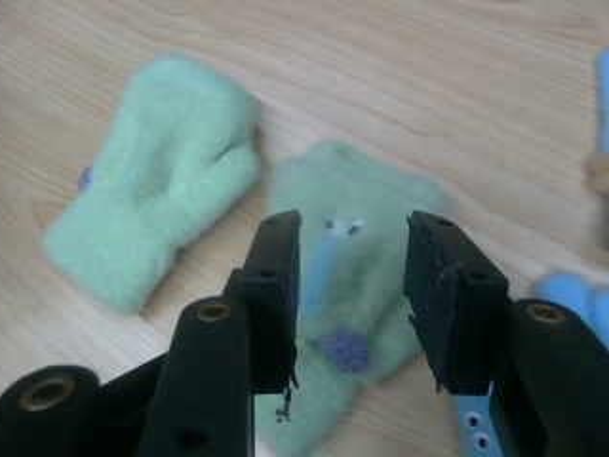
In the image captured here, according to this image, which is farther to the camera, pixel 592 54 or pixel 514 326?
pixel 592 54

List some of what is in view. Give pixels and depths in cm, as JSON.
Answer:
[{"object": "purple pom-pom", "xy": [347, 351], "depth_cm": 14.2}]

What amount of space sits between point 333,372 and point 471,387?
85 millimetres

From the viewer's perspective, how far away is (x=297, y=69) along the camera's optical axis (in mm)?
213

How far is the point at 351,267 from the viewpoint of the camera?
0.14m

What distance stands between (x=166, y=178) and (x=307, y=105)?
0.252ft

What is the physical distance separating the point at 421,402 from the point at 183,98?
0.520ft

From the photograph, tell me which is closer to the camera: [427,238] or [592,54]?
[427,238]

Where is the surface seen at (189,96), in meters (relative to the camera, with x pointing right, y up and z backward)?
(-0.050, 0.058, -0.181)

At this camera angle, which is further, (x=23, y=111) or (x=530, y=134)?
(x=23, y=111)

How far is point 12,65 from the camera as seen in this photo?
0.24 metres

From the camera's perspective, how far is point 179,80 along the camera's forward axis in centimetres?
18.5

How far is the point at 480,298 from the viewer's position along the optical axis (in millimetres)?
69

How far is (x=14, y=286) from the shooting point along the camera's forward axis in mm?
193

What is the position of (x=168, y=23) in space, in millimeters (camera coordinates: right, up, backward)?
(-77, 116, -235)

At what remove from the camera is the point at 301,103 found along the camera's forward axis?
20.5cm

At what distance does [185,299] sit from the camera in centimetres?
18.0

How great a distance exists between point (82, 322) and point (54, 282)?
25 millimetres
